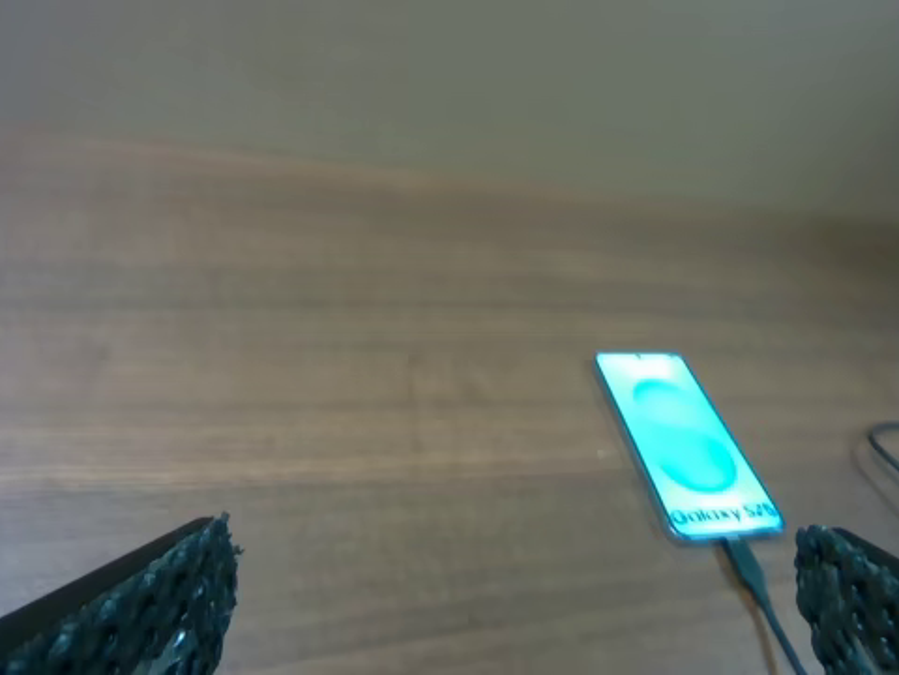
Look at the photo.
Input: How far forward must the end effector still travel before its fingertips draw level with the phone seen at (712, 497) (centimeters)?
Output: 19.1 centimeters
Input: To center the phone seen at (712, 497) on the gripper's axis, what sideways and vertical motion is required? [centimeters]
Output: 10.1 centimeters to the right, then 15.3 centimeters down
